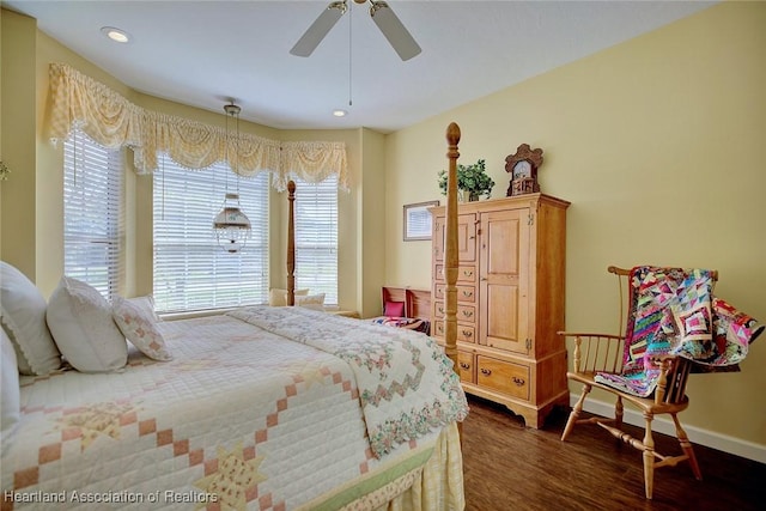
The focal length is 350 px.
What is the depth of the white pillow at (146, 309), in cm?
316.2
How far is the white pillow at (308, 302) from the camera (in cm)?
377.6
